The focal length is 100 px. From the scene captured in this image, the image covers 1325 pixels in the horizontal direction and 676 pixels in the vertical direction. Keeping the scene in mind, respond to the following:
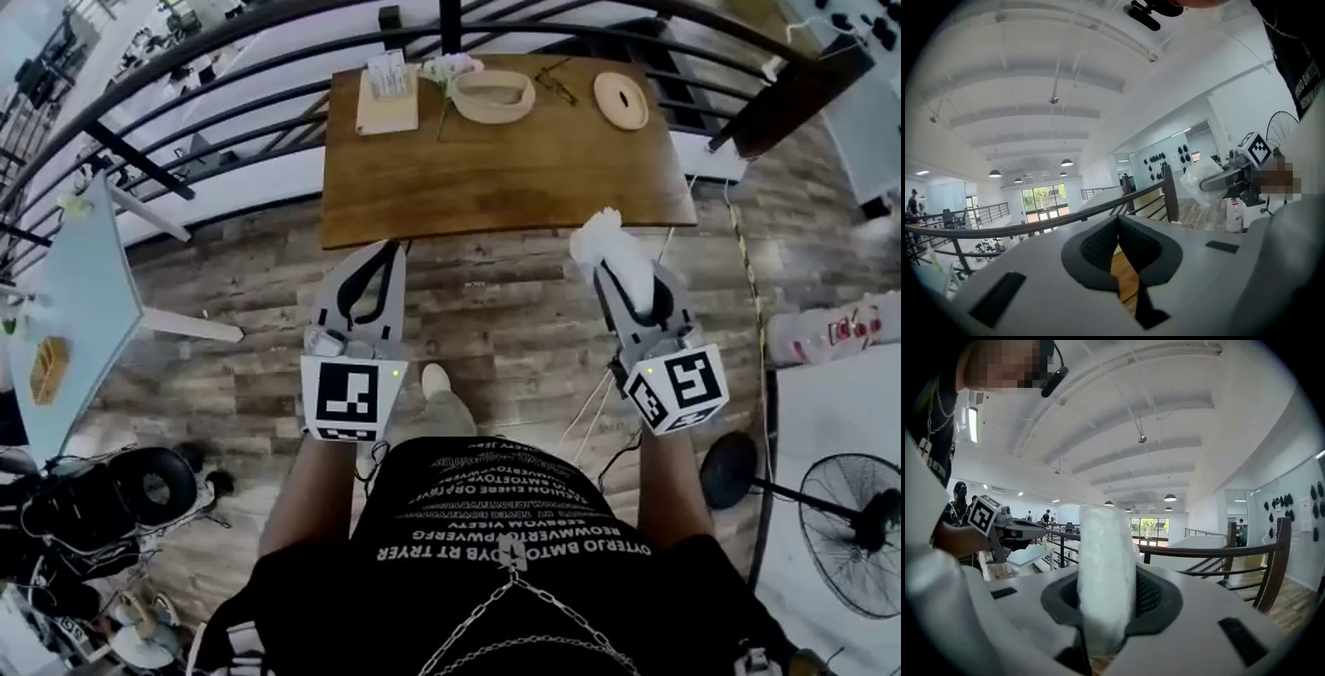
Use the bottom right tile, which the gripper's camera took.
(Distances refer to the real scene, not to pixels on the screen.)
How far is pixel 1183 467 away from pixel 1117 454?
9.586 feet

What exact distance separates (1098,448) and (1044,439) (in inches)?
70.42

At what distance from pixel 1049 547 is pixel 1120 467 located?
13.431 feet

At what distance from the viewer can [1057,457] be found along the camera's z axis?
307.1 cm

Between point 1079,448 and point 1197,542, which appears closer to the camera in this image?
point 1197,542

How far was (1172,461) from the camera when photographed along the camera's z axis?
346.4 centimetres

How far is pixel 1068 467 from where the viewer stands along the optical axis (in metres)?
4.296

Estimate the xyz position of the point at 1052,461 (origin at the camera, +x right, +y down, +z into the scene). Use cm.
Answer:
(-241.7, -185.3, 325.9)

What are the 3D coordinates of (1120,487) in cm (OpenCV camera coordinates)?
(28.3, -141.0, 619.4)

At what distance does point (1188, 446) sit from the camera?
2400 millimetres

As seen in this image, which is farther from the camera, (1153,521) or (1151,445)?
(1153,521)

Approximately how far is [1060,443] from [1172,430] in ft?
11.246

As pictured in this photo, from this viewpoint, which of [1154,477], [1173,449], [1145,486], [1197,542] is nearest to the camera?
[1197,542]

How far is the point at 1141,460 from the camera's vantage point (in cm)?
370.1

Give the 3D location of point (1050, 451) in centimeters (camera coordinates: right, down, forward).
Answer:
(-235.4, -211.2, 291.2)

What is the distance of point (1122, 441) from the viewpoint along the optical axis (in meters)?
2.796

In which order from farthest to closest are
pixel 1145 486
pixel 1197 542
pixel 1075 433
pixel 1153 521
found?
pixel 1153 521, pixel 1145 486, pixel 1075 433, pixel 1197 542

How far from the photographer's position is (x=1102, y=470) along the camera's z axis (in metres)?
4.670

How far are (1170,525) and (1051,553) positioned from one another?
22.958 ft

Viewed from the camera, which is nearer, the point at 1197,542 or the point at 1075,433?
the point at 1197,542

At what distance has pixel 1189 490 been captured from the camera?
195.07 inches

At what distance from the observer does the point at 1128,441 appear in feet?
9.123

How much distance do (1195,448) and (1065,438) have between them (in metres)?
4.278
